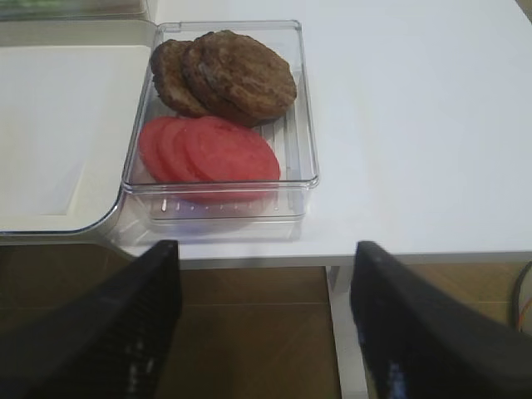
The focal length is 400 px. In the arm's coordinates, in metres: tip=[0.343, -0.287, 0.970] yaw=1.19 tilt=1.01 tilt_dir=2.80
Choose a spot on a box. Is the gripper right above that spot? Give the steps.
Box: pixel (287, 145)
Where the gripper would land: (279, 377)
Offset right in the image ≈ 0.010 m
Offset up in the image ≈ 0.186 m
Image right, in the arm's axes = (cos(yaw), sin(yaw)) = (cos(1.19), sin(1.19)) = (0.372, 0.928)
Image up, in the arm's axes = (-sin(yaw), cos(yaw)) = (-0.928, 0.372)
Move = offset right × image right + offset up × image up = 0.010 × (0.372, 0.928) + 0.186 × (-0.928, 0.372) = (-0.169, 0.078) m
Goal = tip + move = (0.343, -0.287) + (-0.169, 0.078) = (0.174, -0.209) m
Distance to move = √((-0.169)² + 0.078²) = 0.186 m
Lined up (within 0.02 m)? 0.186 ≥ 0.02, so no
